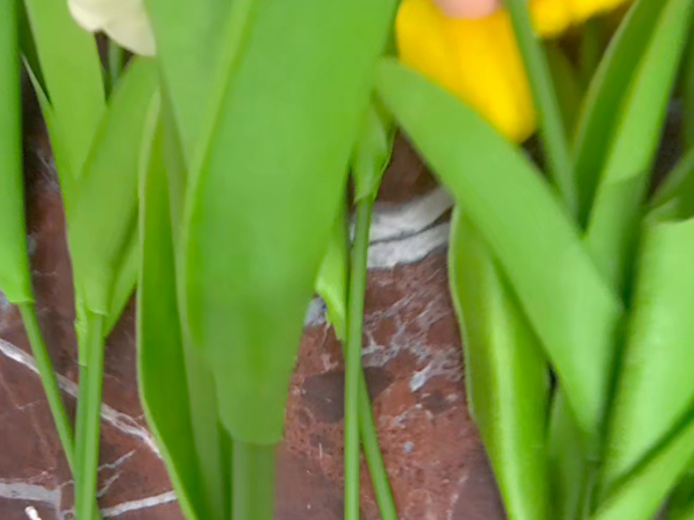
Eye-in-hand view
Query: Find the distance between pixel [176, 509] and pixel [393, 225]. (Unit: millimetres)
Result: 113 mm.
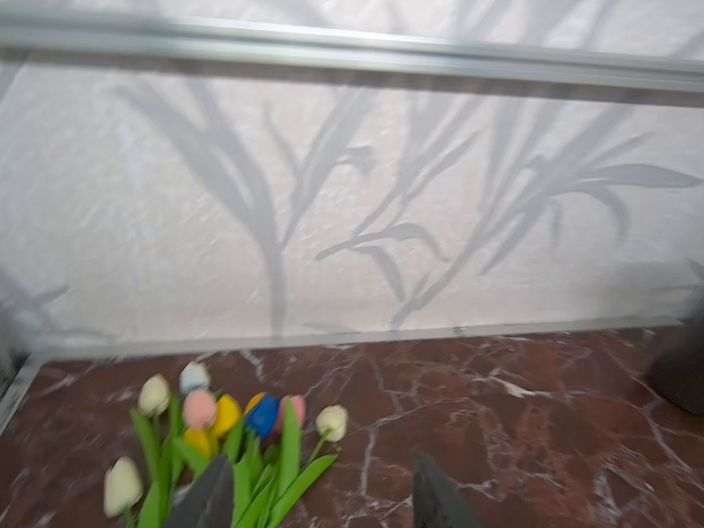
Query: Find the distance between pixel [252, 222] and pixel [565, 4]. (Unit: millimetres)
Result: 436 mm.
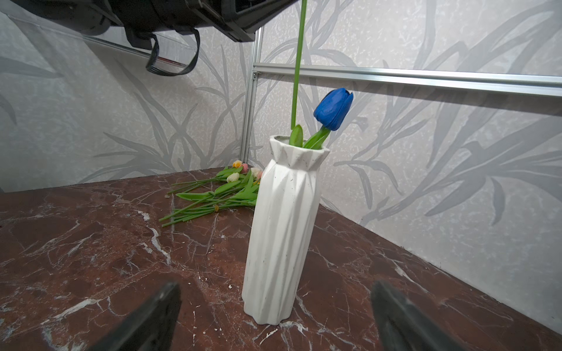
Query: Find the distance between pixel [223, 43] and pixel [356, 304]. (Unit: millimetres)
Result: 858 mm.
